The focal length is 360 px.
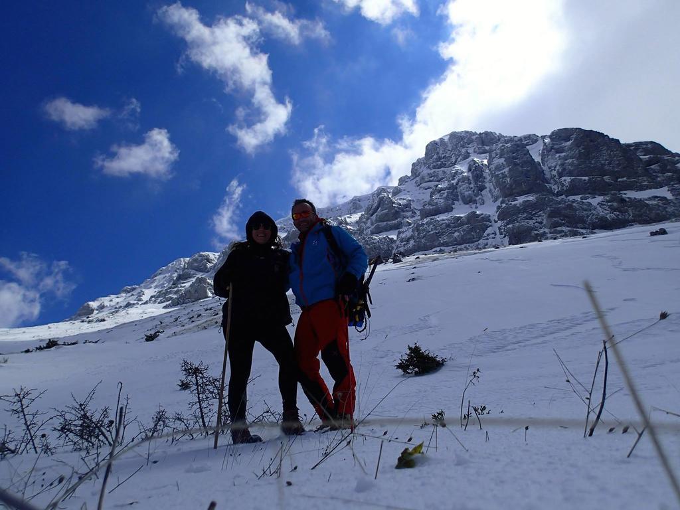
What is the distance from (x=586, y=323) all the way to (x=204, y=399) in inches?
185

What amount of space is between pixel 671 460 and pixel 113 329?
37627 mm

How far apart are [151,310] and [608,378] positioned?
75.7 m

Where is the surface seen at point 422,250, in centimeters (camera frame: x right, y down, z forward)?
(1513, -92, 6712)

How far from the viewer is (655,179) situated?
192 ft

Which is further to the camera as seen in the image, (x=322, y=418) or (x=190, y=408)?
(x=190, y=408)

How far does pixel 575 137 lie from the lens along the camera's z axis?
227 feet

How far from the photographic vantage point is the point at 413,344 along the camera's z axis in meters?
5.60

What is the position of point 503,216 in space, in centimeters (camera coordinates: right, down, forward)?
(2820, -669, 6269)

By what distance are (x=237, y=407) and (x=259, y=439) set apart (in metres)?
0.60

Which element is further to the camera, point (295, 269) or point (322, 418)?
point (295, 269)

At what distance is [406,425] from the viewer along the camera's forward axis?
1828mm

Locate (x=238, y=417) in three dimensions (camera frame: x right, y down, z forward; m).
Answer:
(-0.67, 1.07, 2.40)

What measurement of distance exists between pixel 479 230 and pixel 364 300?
6626 centimetres

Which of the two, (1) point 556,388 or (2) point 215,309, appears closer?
(1) point 556,388

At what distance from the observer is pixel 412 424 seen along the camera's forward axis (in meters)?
1.86

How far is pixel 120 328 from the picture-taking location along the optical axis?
31.5m

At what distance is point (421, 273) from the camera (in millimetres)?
13977

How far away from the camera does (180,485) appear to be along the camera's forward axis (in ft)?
3.92

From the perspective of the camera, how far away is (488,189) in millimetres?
77625

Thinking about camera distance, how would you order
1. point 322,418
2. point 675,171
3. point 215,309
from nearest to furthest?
point 322,418 → point 215,309 → point 675,171

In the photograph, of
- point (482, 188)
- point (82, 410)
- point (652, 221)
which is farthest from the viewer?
point (482, 188)

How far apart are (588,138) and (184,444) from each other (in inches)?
3267
